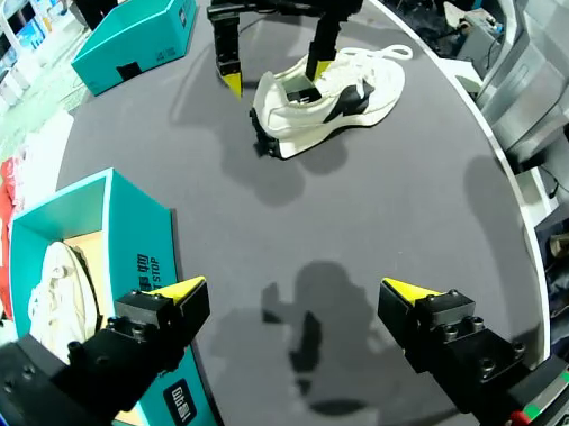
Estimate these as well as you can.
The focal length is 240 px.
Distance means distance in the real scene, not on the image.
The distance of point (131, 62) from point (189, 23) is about 215 mm.
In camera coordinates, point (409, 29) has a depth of 486 mm.
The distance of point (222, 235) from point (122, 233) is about 142 mm.
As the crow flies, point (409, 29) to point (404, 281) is 714 mm.
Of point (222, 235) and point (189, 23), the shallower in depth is point (222, 235).
